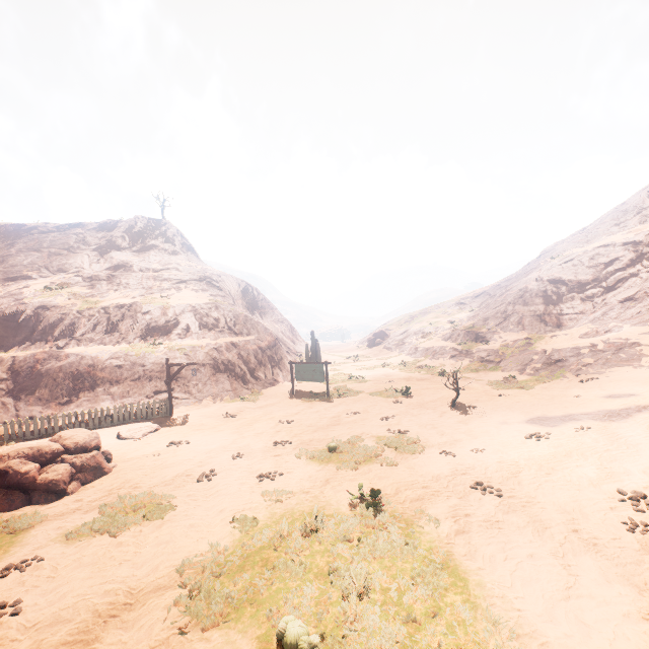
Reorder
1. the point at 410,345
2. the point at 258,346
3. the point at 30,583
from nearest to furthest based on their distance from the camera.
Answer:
the point at 30,583 → the point at 258,346 → the point at 410,345

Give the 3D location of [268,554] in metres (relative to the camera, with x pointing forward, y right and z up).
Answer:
(6.33, -1.10, -4.48)

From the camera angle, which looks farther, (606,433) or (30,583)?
(606,433)

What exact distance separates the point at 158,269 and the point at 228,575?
122ft

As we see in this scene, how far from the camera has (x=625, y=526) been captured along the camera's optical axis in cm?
655

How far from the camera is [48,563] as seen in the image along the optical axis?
6367 millimetres

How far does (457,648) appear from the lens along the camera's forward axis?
434 cm

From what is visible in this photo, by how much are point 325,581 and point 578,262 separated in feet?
114

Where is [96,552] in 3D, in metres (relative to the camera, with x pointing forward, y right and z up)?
(6.66, -4.67, -4.67)

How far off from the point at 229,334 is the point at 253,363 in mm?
3563

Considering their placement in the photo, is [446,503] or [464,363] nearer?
[446,503]

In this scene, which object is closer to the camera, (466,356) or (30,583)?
(30,583)

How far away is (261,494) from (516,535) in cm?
590

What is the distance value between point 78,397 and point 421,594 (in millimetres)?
19291

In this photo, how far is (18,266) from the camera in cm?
3275

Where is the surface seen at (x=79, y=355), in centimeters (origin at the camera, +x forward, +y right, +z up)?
(1917, -1447, -183)

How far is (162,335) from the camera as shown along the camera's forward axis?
2348cm

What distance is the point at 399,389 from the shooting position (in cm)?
2025

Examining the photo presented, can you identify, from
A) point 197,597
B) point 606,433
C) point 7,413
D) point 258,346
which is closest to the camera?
point 197,597

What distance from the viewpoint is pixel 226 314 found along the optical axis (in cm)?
2745

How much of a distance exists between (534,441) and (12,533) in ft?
47.9

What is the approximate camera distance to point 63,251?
37406 mm

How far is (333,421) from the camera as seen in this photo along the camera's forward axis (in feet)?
48.8
